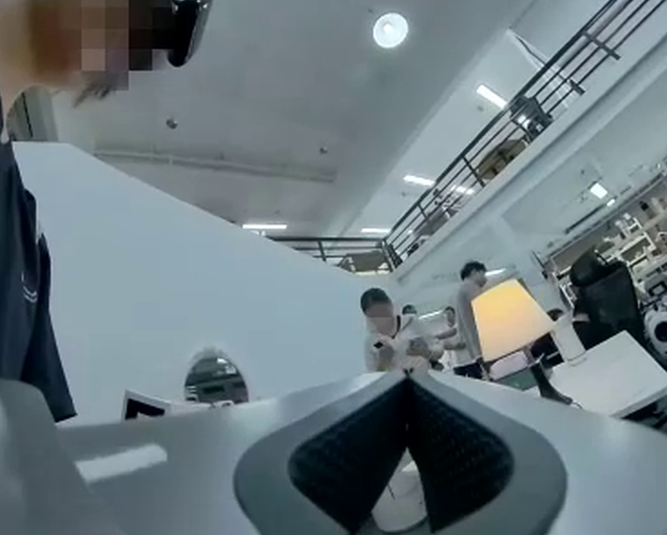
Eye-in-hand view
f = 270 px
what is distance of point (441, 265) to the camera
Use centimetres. 437.7 cm
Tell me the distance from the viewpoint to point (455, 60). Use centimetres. 380.0 cm
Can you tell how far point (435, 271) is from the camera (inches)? 177.7 in
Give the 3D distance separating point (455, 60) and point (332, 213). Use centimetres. 471.7 cm
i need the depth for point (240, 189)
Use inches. 252.9 in
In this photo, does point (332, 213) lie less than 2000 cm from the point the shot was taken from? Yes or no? yes
